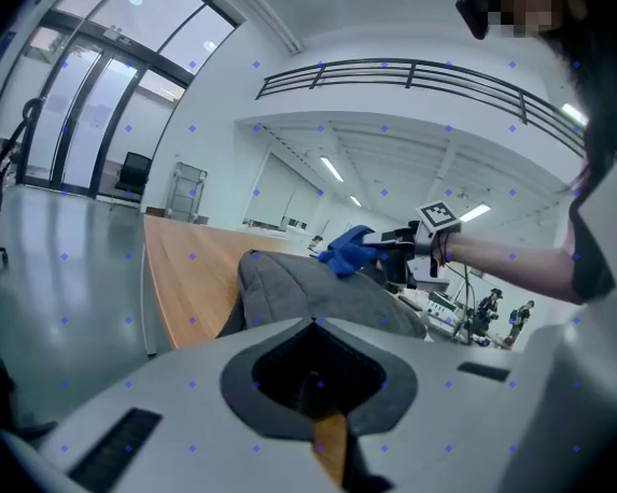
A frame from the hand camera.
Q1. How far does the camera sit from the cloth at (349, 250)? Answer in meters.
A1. ~0.3 metres

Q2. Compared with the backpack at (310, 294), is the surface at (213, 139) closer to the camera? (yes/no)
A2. No

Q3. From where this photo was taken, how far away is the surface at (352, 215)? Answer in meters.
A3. ~5.7 metres

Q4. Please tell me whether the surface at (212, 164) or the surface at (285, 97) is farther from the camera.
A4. The surface at (212, 164)

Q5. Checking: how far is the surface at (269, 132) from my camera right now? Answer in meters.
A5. ~3.6 metres

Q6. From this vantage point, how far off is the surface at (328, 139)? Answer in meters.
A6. ~2.5 metres

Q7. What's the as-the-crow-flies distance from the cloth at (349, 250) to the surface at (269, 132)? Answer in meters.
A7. ~4.5 metres

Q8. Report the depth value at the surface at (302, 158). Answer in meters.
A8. ~4.6 metres

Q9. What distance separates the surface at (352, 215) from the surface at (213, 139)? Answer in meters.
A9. ~4.8 metres

